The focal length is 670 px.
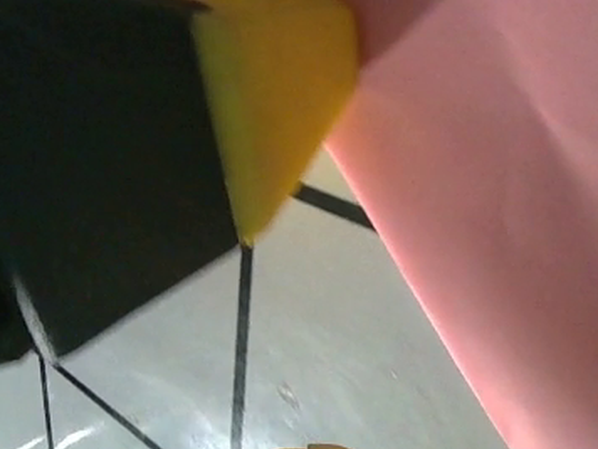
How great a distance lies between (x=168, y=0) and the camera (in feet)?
0.270

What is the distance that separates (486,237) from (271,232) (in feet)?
0.163

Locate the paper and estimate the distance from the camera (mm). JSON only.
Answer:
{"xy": [545, 216], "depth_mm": 102}

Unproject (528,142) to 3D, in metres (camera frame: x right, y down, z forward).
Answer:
(0.034, -0.012, 0.100)

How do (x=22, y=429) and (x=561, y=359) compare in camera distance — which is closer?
(x=561, y=359)

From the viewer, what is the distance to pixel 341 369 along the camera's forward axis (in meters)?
0.140

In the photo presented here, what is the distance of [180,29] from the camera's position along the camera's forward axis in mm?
80

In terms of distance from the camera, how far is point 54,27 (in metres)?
0.074

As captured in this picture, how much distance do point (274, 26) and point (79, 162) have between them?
32 millimetres

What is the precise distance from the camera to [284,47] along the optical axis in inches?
3.69

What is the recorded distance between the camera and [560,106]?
0.315ft

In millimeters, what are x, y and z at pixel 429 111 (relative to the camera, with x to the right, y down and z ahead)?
(21, -19, 110)

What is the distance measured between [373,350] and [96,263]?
2.47 inches

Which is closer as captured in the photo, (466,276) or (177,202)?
(177,202)

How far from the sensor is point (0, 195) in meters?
0.082

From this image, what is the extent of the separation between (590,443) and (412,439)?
3.6 cm

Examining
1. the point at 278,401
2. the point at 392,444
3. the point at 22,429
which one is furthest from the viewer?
the point at 22,429

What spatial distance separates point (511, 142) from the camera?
102 mm
